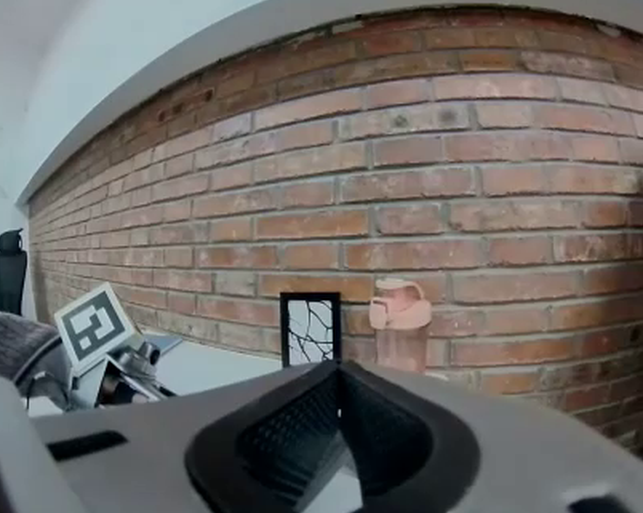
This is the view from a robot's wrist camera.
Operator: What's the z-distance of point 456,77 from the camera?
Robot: 32.3 cm
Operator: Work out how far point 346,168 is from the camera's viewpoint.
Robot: 40.7 cm
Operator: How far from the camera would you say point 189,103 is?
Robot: 53.1 cm
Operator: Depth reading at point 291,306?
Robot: 43.6 cm
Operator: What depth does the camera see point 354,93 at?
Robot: 39.0 cm
